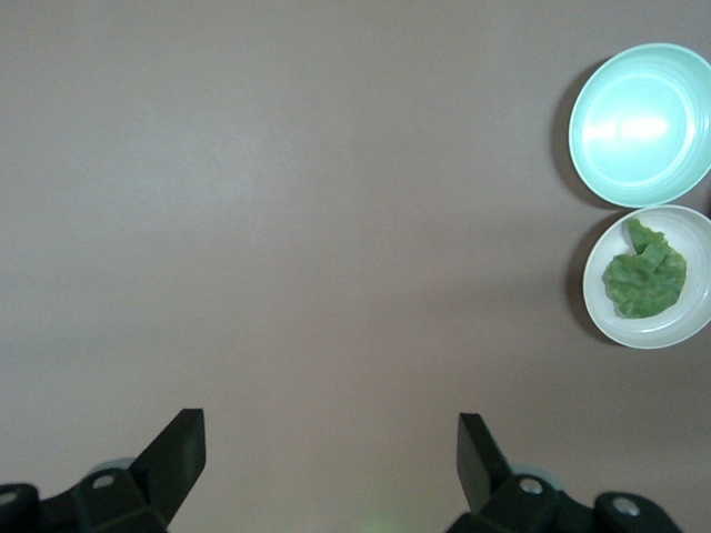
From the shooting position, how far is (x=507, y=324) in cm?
61.4

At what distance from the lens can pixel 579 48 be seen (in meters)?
0.546

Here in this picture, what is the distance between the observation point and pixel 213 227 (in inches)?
23.28

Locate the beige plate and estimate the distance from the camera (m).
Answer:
[600,311], 0.601 m

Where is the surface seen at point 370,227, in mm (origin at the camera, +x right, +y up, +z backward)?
(16, 60, -590)

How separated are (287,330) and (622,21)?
597 mm

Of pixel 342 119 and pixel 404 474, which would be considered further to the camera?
pixel 404 474

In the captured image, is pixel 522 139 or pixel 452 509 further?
pixel 452 509

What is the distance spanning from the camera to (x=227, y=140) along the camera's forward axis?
570 mm

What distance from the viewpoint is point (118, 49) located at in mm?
549

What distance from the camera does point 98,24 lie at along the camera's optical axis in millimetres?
544

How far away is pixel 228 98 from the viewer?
22.04 inches

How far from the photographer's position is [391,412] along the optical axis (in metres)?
0.641

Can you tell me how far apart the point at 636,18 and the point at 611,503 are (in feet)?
2.121

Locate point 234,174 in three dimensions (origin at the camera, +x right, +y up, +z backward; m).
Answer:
(-0.167, 0.130, -0.578)

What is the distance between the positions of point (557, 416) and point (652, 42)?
52.4 cm

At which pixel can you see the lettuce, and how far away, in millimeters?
[644,277], 585 millimeters

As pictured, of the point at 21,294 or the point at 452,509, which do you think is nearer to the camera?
the point at 21,294

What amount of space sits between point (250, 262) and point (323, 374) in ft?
0.637
